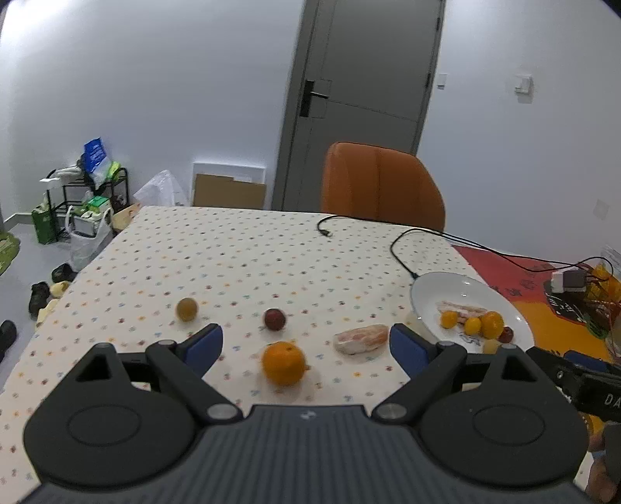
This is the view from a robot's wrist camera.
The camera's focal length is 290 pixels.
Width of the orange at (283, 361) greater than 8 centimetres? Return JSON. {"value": false}
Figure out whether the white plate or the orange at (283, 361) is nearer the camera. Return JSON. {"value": "orange"}
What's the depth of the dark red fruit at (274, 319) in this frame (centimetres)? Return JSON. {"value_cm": 31.2}
